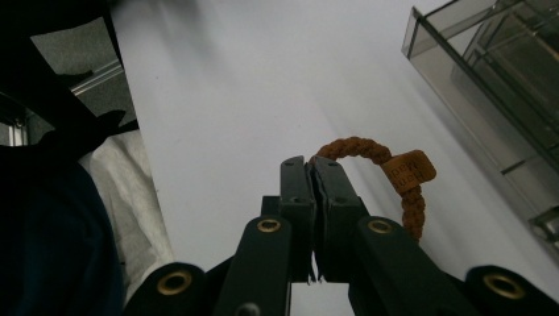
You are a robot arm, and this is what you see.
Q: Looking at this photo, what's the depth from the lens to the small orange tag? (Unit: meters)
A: The depth at the small orange tag is 0.093 m.
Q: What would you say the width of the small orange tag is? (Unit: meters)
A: The true width of the small orange tag is 0.014 m.
